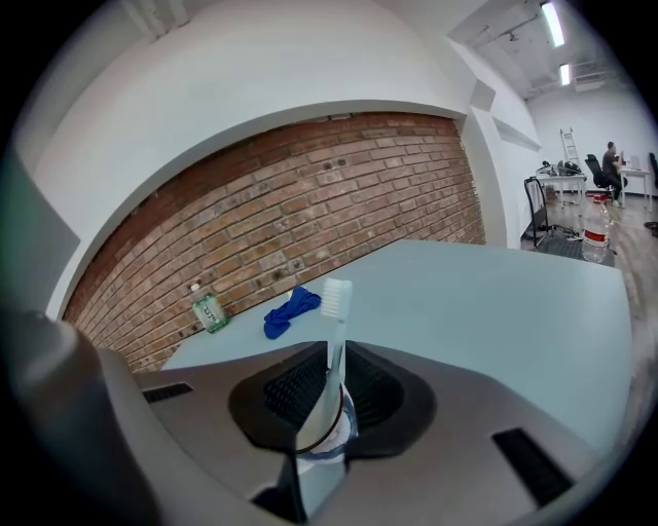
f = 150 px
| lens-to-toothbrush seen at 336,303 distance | 104 mm. |
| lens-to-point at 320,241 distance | 678 mm. |
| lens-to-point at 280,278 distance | 661 mm. |
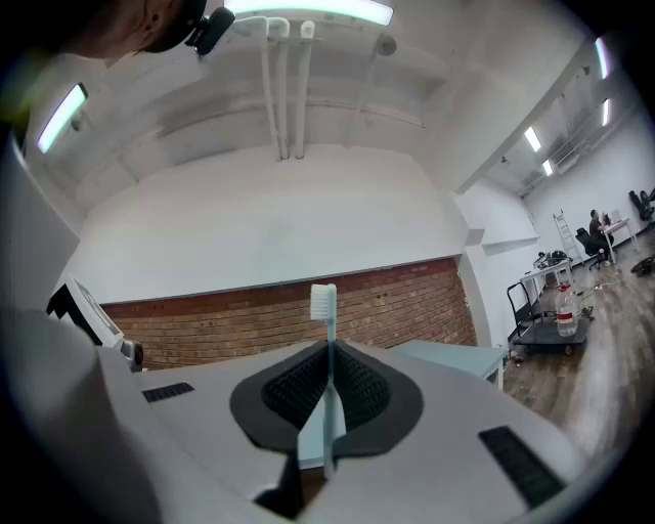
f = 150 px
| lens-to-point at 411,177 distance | 1777 mm. |
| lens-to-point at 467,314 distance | 1408 mm. |
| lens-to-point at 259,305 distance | 1127 mm. |
